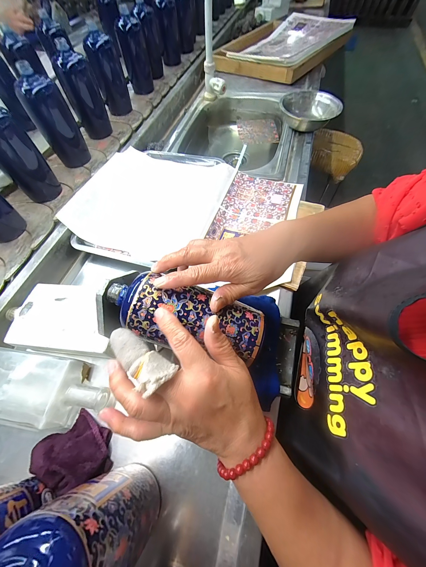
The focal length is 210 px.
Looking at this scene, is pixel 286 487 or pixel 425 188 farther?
pixel 425 188

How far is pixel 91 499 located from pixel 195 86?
1255 mm

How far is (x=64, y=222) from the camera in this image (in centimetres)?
44.8

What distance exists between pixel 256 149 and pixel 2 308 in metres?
0.78

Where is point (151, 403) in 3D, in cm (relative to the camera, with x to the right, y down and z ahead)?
(-4.9, 9.6, 17.0)

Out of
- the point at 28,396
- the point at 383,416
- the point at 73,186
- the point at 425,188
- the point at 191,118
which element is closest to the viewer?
the point at 383,416

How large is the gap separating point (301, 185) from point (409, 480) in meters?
0.51

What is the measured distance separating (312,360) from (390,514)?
0.448ft

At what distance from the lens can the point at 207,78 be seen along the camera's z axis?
0.74 meters

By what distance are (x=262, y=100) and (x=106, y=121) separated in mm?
544

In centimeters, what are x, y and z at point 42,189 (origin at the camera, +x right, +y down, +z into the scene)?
(-39.8, -21.9, 50.0)

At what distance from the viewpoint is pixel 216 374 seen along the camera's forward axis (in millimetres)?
181

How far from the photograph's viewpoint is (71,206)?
46.6 cm

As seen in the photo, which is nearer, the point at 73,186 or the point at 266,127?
the point at 73,186

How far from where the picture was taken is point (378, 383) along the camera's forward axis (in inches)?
7.43

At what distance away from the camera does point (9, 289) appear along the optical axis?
0.39m

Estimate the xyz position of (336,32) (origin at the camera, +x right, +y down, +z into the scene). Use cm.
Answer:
(49.5, -100.8, 85.8)

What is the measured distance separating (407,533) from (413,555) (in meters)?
0.01

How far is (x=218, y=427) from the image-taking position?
0.18 meters

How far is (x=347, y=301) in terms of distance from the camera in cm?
20.2

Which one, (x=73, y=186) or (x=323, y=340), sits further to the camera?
(x=73, y=186)

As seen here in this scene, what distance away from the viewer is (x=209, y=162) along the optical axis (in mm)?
543

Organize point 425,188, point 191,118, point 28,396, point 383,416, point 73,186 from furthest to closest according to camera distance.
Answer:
point 191,118 → point 73,186 → point 28,396 → point 425,188 → point 383,416
